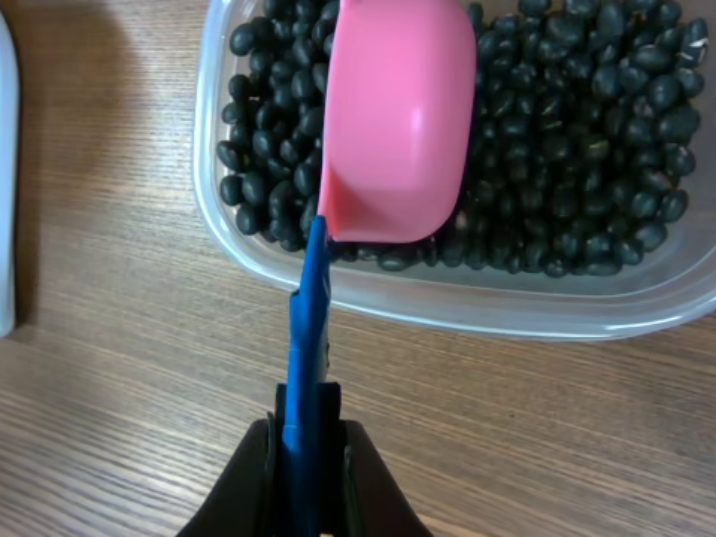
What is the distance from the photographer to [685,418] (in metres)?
0.187

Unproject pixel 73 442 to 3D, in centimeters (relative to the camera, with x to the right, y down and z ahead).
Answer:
(-17.0, 10.5, 27.3)

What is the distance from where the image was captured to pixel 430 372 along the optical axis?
21.2 cm

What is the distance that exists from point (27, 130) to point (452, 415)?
287 mm

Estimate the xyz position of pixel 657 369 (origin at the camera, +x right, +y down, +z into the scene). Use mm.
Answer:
(109, 37, 188)

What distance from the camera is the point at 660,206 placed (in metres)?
0.154

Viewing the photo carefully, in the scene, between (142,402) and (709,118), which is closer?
(709,118)

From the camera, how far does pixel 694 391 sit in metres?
0.185

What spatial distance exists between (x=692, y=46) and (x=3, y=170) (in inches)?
12.53

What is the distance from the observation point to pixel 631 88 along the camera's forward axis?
6.20 inches

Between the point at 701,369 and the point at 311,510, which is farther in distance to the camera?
the point at 701,369

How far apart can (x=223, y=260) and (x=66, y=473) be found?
17.4 centimetres

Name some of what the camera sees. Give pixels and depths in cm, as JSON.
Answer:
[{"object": "pink scoop", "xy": [397, 121], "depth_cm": 11.8}, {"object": "tub", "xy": [464, 305], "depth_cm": 13.8}, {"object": "blue handle", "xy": [311, 328], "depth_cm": 8.9}]

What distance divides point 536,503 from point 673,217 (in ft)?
0.405

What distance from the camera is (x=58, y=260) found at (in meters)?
0.269

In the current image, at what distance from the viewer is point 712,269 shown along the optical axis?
0.124m

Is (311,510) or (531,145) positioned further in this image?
(531,145)

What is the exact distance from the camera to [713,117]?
0.477 feet
